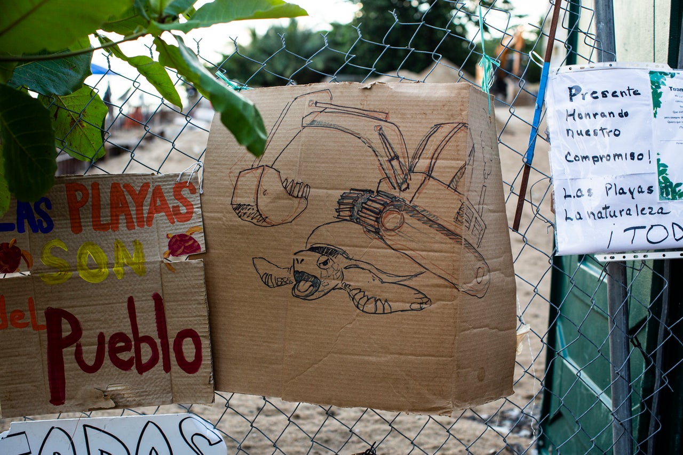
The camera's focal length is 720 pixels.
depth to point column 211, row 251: 0.890 meters
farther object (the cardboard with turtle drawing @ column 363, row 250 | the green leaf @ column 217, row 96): the cardboard with turtle drawing
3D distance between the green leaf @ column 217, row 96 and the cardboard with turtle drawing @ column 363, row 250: 0.285 meters
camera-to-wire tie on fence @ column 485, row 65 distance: 0.932 meters
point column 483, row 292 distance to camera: 0.878 meters
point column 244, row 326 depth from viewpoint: 0.891 meters
